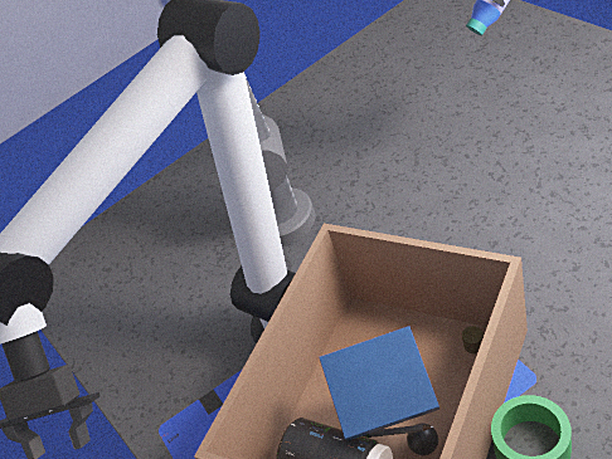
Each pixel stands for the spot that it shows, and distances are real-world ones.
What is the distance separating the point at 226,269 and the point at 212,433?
0.465 meters

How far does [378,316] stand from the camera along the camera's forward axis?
1.261 m

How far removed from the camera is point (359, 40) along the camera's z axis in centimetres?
181.0

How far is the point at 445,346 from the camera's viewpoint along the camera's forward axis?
1192 millimetres

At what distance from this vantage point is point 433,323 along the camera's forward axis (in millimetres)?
1225

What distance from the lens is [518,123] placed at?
1.489 meters

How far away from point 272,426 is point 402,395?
22.0 cm

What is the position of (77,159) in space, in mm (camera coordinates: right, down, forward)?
(-263, -81, 905)

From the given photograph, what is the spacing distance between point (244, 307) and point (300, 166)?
0.443 m

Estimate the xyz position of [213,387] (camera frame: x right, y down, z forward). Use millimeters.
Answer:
(-147, 252, 1251)

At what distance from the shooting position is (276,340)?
3.595 feet

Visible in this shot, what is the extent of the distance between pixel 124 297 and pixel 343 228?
48.2 centimetres

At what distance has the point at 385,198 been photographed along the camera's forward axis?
1442 millimetres

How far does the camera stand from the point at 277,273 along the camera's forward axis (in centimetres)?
115.8

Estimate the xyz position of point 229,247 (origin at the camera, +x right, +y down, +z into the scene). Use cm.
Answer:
(-14.1, 3.3, 145.7)

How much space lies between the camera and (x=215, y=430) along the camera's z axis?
0.995 meters
